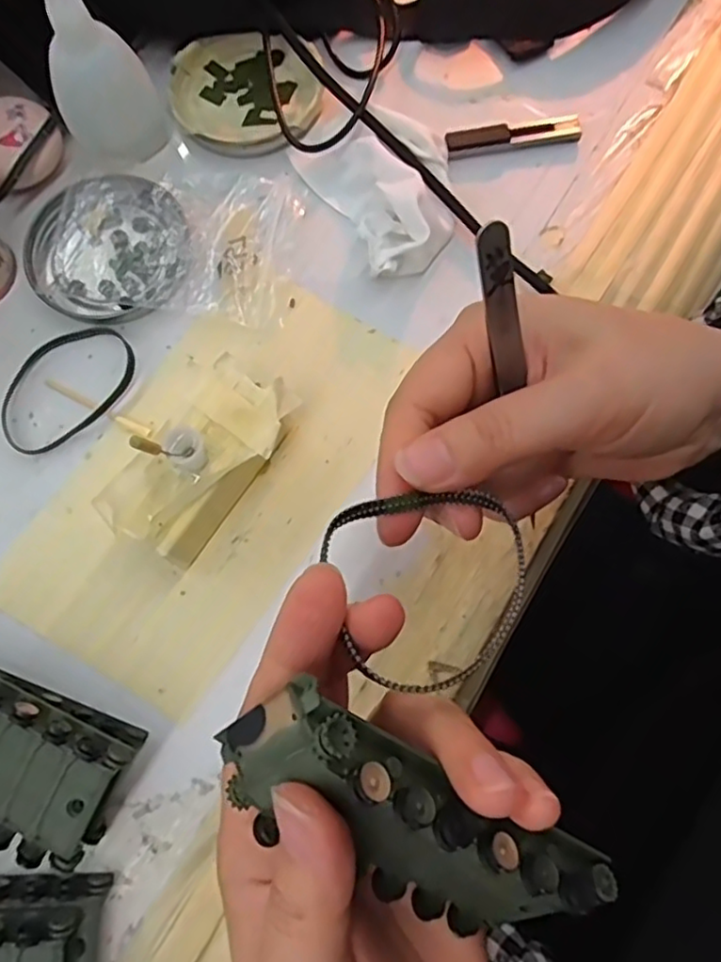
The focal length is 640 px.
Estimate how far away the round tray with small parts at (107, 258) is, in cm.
31.5
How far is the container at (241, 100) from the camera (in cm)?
33.8
